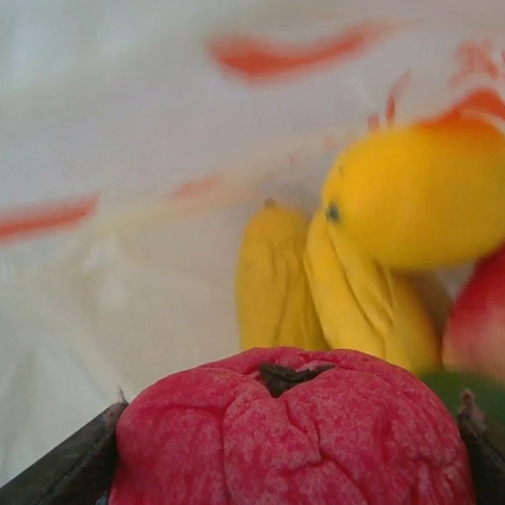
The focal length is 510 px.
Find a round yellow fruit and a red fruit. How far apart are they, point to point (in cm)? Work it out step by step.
Round yellow fruit: pixel (428, 195), depth ≈ 17.6 cm
Red fruit: pixel (336, 475), depth ≈ 7.0 cm
Difference in the image plane ≈ 6.7 cm
Depth difference = 17.6 - 7.0 = 10.6 cm
Straight-line distance = √(difference in the image plane² + depth difference²) = √(6.7² + 10.6²) = 12.5 cm
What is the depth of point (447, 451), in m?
0.078
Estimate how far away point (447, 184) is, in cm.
17.4
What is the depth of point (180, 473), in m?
0.074
